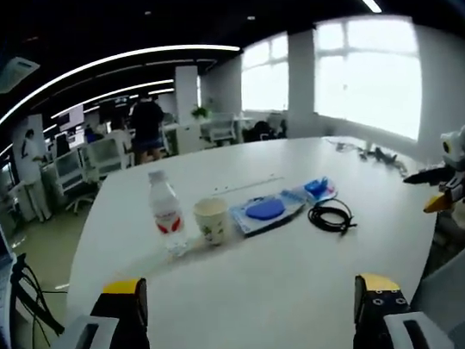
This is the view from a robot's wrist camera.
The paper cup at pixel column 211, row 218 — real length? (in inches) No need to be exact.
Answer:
4 inches
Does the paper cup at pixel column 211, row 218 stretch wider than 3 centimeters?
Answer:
yes
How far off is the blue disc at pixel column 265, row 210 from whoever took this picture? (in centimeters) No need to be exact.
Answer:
46 centimeters
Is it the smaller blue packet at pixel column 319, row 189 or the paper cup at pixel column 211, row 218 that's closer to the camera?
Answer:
the paper cup
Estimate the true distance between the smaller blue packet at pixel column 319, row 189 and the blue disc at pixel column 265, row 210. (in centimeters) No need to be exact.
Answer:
21 centimeters
